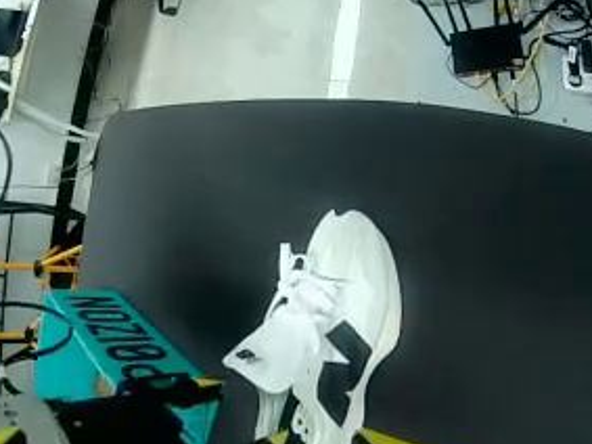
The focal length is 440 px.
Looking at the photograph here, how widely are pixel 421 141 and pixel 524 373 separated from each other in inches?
9.73

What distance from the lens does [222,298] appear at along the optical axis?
0.629 metres

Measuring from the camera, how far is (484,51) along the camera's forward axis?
102.2cm

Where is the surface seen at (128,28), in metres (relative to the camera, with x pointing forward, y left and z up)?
(2.797, 1.104, 1.433)

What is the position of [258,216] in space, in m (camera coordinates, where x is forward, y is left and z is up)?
(0.602, 0.051, 0.007)

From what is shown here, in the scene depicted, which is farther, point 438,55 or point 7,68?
point 7,68

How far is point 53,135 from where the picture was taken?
2913 millimetres

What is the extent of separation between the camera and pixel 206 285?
65.9cm

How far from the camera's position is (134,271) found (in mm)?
817

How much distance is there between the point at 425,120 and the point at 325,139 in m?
0.137

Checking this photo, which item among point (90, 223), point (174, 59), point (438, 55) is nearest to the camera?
point (90, 223)

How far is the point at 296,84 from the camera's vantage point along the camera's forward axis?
165.4 centimetres

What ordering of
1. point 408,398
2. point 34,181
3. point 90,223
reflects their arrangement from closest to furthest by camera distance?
point 408,398, point 90,223, point 34,181

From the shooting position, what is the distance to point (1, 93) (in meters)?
2.260

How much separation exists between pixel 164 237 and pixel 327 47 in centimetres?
111.5

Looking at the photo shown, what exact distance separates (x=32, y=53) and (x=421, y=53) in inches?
111.02

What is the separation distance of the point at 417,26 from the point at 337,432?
46.81 inches

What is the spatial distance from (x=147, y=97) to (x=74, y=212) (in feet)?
3.768

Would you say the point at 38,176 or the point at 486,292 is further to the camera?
the point at 38,176

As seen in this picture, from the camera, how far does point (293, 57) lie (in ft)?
5.497

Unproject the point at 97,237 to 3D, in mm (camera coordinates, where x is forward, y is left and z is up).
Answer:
(965, 465, -31)

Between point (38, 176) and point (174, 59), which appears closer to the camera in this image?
point (174, 59)

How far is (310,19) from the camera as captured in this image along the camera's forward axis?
1.629 metres
